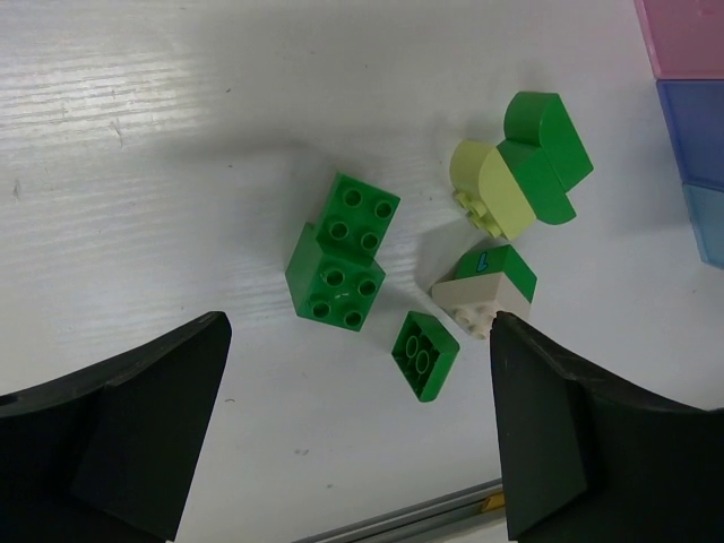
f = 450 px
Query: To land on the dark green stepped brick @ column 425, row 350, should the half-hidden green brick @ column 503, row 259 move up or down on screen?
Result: down
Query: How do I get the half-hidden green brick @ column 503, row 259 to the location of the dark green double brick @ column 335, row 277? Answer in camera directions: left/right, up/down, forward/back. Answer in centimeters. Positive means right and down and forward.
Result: (-8.7, 0.9, -4.5)
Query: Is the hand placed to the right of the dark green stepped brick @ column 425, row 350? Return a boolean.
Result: False
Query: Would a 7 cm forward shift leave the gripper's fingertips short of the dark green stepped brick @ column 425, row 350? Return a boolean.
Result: False
